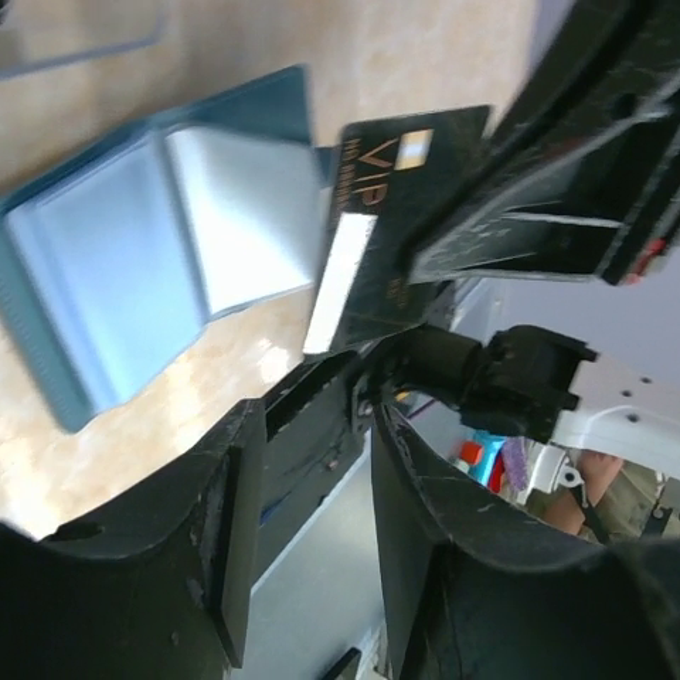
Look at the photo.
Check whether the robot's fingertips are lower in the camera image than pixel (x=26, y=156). yes
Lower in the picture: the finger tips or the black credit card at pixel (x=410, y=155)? the finger tips
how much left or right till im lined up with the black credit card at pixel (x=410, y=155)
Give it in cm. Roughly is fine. right 3 centimetres
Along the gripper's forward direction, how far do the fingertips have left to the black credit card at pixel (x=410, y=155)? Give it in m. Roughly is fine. around 0.07 metres
